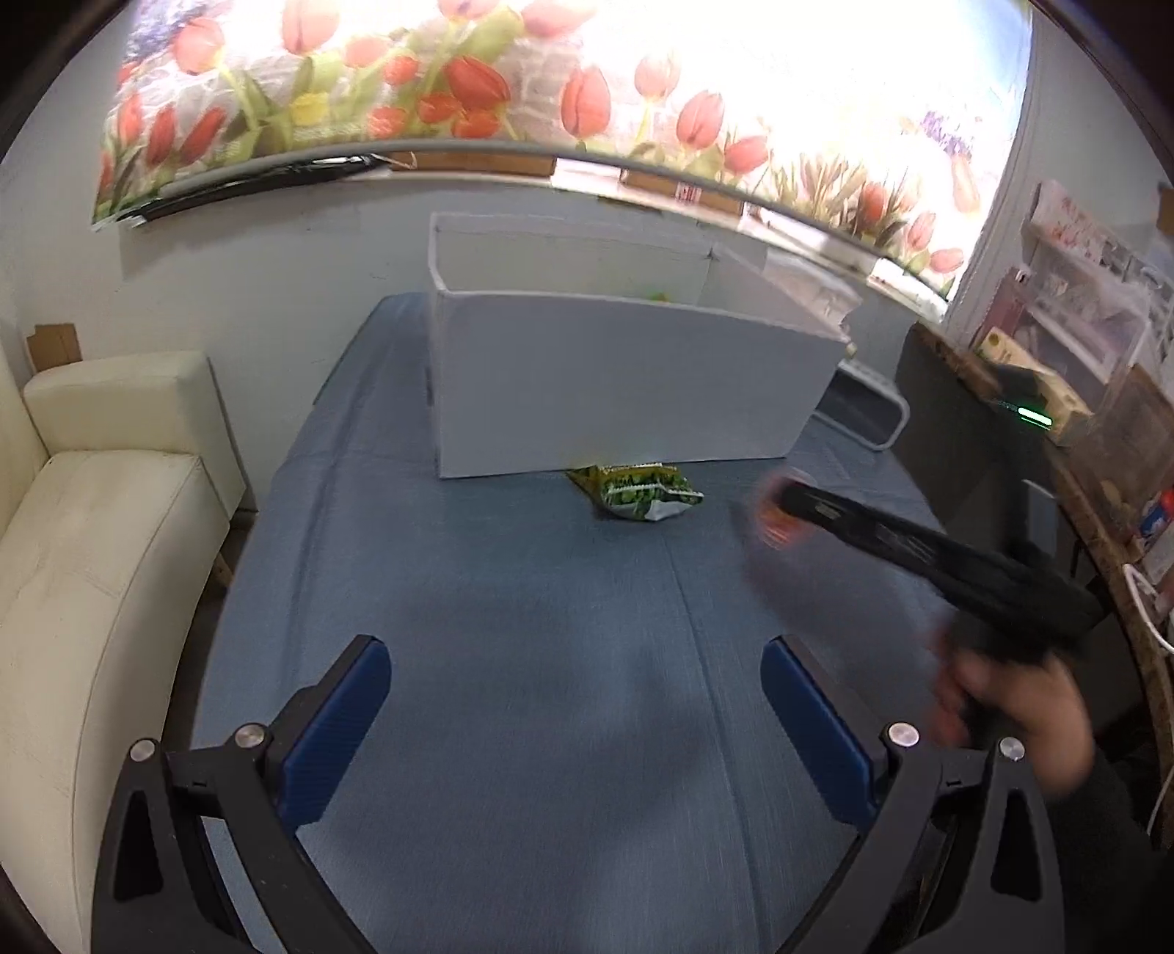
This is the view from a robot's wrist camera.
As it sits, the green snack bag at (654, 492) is 31 mm tall.
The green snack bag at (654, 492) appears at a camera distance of 261 mm.
